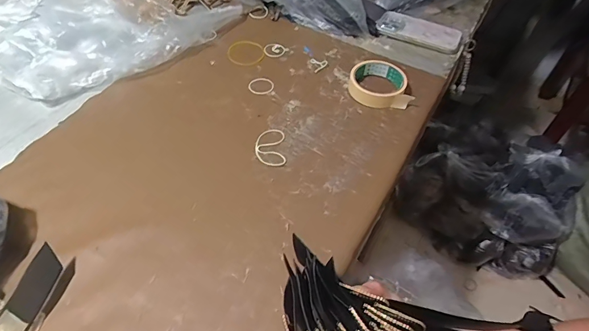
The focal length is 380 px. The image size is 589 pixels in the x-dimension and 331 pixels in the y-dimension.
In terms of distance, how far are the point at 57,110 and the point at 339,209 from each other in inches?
17.96

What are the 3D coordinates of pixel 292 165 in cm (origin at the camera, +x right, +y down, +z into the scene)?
(-0.3, 0.0, 52.5)

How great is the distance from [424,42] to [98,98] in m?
0.58

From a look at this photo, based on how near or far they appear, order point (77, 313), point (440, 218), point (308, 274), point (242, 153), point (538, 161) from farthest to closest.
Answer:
1. point (440, 218)
2. point (538, 161)
3. point (242, 153)
4. point (77, 313)
5. point (308, 274)

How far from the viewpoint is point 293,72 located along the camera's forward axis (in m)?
0.66

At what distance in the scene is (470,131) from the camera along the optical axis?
1.28 meters

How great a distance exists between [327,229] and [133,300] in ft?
0.75

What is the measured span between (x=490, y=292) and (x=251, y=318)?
100.6cm

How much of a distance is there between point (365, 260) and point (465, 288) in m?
0.31

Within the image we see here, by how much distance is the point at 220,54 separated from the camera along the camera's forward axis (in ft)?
2.24

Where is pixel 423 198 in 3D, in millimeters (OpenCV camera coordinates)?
(418, 106, 1219)

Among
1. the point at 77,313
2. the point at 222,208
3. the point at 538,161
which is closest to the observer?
the point at 77,313

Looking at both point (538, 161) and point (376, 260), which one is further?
point (376, 260)

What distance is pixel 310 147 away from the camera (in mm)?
549

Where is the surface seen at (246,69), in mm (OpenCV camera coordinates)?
(-85, -170, 665)

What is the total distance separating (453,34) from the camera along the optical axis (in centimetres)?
71.6

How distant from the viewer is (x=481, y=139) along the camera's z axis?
128.7cm

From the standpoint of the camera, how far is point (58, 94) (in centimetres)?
59.2

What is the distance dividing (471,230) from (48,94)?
1.17 metres

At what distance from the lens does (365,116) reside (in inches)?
23.24

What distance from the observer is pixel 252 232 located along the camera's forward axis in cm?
45.5

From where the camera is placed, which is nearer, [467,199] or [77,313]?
[77,313]
